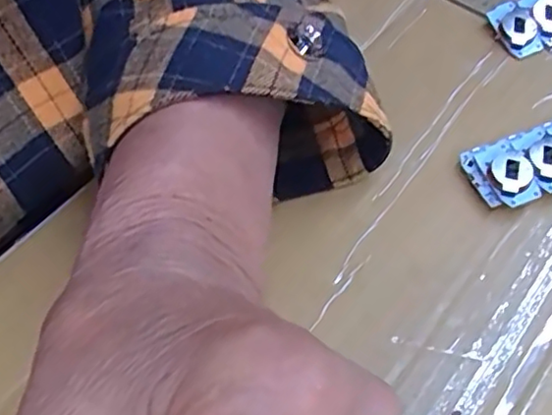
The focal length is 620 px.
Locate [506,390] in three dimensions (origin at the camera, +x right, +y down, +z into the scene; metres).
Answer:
(0.081, 0.064, 0.206)

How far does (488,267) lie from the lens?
23.2cm

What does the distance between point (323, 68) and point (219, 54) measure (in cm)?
3.7

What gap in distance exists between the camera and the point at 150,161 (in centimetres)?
18.2

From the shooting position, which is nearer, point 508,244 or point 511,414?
point 511,414

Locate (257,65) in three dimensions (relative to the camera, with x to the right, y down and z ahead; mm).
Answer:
(-5, -44, 207)

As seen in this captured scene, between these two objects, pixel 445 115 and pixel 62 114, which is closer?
pixel 62 114

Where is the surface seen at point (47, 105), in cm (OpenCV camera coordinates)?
(-8.1, -3.5, 24.4)

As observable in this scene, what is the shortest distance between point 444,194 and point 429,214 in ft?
0.043

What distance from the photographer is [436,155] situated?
0.264m

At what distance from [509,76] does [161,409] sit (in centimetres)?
24.2

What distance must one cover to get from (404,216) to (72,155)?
0.424 feet

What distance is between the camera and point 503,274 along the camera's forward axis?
0.758ft

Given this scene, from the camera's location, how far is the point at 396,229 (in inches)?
9.70

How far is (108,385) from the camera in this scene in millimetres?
121

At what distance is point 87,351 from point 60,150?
0.136 metres

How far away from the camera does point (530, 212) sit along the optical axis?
0.244 m

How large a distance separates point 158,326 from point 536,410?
143 millimetres

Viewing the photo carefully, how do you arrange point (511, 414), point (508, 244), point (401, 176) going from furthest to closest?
1. point (401, 176)
2. point (508, 244)
3. point (511, 414)

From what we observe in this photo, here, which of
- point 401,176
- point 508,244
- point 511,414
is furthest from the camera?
point 401,176

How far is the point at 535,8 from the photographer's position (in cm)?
30.1

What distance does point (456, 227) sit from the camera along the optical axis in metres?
0.244

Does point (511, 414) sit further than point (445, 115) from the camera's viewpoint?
No
